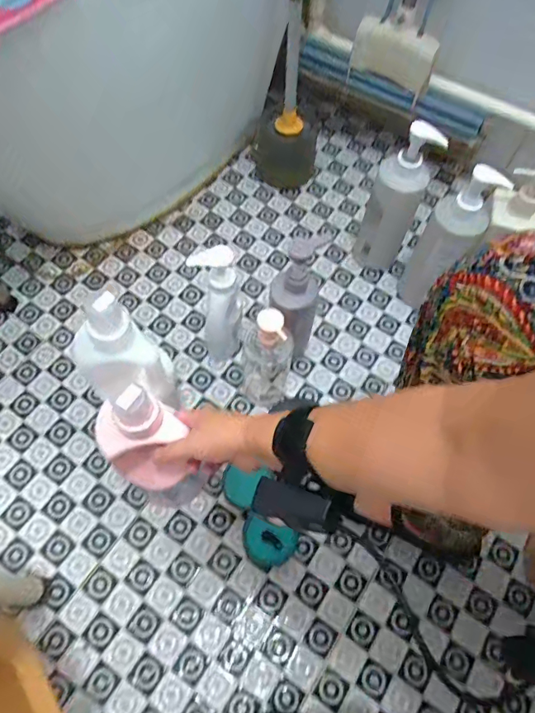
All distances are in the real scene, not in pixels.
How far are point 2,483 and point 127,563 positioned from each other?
8.39 inches

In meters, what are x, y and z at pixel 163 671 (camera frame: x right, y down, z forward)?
(-0.124, 0.377, 0.563)

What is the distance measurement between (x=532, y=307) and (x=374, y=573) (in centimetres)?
45.2

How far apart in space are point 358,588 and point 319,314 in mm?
421

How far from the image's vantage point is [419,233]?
88.6 cm

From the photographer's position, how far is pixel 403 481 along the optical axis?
32.1 cm

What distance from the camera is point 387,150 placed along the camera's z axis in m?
0.998

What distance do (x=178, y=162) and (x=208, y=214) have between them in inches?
5.51

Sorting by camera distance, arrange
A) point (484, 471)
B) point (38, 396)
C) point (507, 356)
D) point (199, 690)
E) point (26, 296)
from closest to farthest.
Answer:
point (484, 471), point (507, 356), point (199, 690), point (38, 396), point (26, 296)

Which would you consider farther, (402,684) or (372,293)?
(372,293)

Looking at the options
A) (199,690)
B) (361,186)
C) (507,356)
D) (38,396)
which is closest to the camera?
(507,356)

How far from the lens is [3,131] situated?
0.952m

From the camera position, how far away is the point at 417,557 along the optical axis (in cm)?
62.8

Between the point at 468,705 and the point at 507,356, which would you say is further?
the point at 468,705

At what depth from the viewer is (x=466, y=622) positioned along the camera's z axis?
598 millimetres

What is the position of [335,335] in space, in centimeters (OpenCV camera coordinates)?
(11.3, -3.5, 78.1)

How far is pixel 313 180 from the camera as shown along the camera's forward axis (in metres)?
0.941

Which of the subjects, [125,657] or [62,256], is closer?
[125,657]

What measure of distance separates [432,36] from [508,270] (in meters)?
0.692

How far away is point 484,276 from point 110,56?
30.47 inches

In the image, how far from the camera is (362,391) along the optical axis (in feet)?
2.435

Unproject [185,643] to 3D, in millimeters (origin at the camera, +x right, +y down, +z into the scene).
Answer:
(-101, 352, 576)

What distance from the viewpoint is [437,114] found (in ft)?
2.783
